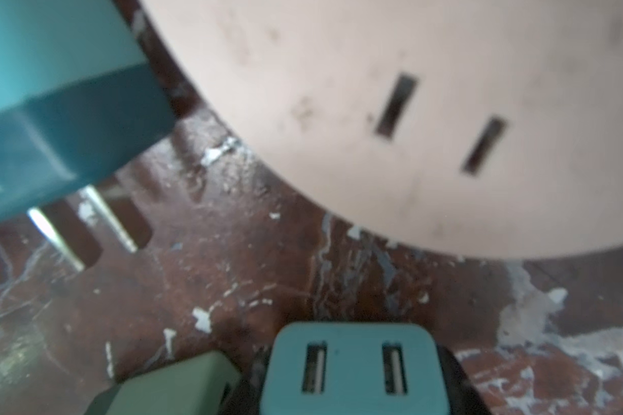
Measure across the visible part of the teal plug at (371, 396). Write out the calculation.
Physical size: about 3.9 cm
Opposite edges: (262, 396), (446, 396)
Size in pixels = 446 - 262 = 184 px
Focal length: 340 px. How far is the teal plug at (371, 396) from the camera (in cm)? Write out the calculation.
Depth = focal length * physical size / size in pixels = 340 * 3.9 / 184 = 7.2 cm
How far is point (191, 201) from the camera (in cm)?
8.2
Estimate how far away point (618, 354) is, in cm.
10.3
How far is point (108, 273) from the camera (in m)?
0.09
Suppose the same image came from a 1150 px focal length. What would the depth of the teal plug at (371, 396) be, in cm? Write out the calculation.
Depth = focal length * physical size / size in pixels = 1150 * 3.9 / 184 = 24.4 cm
